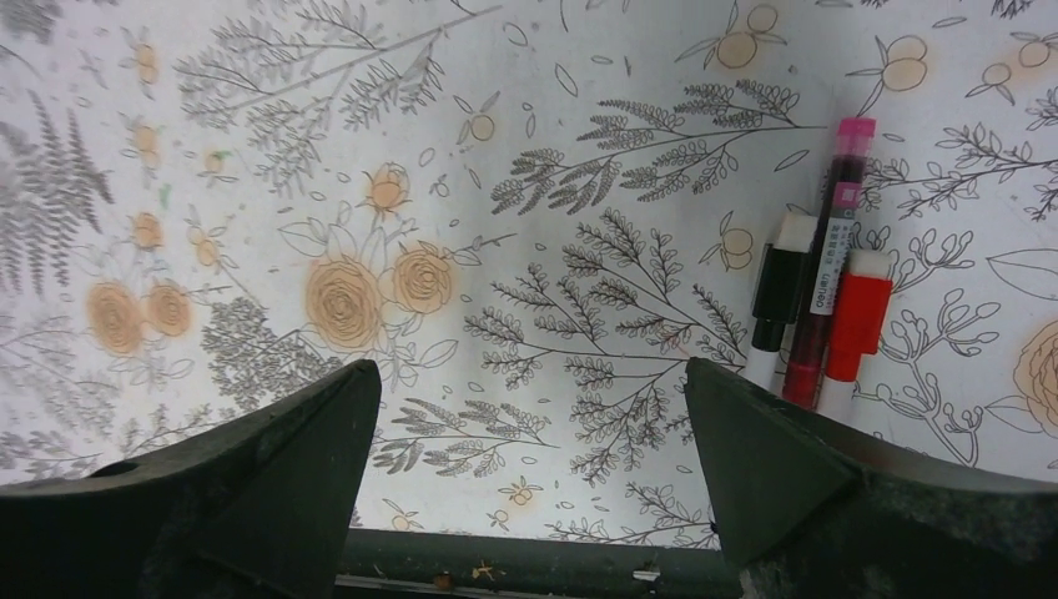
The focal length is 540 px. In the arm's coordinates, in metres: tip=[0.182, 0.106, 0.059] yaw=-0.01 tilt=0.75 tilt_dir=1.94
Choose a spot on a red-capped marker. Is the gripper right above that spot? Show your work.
Red-capped marker: at (865, 290)
Going straight down, the gripper lands at: (581, 327)
Offset right in the picture ≈ 0.089 m
Offset up in the picture ≈ 0.021 m
Picture right, in the arm's axes = (cos(yaw), sin(yaw)) = (cos(-0.01), sin(-0.01)) = (1.000, -0.010)
Picture up, in the arm's axes = (-sin(yaw), cos(yaw)) = (0.010, 1.000)
Move = offset right × picture right + offset up × picture up = 0.089 × (1.000, -0.010) + 0.021 × (0.010, 1.000) = (0.089, 0.020) m
Goal = tip + move = (0.182, 0.106) + (0.089, 0.020) = (0.271, 0.126) m
Distance to move = √(0.089² + 0.020²) = 0.091 m
Lined up (within 0.02 m)? 0.091 ≥ 0.02, so no
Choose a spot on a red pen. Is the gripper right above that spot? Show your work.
Red pen: at (857, 127)
Going straight down, the gripper lands at: (581, 327)
Offset right in the picture ≈ 0.083 m
Offset up in the picture ≈ 0.068 m
Picture right, in the arm's axes = (cos(yaw), sin(yaw)) = (cos(-0.01), sin(-0.01)) = (1.000, -0.010)
Picture up, in the arm's axes = (-sin(yaw), cos(yaw)) = (0.010, 1.000)
Move = offset right × picture right + offset up × picture up = 0.083 × (1.000, -0.010) + 0.068 × (0.010, 1.000) = (0.084, 0.067) m
Goal = tip + move = (0.182, 0.106) + (0.084, 0.067) = (0.266, 0.173) m
Distance to move = √(0.084² + 0.067²) = 0.107 m
Lined up (within 0.02 m)? 0.107 ≥ 0.02, so no
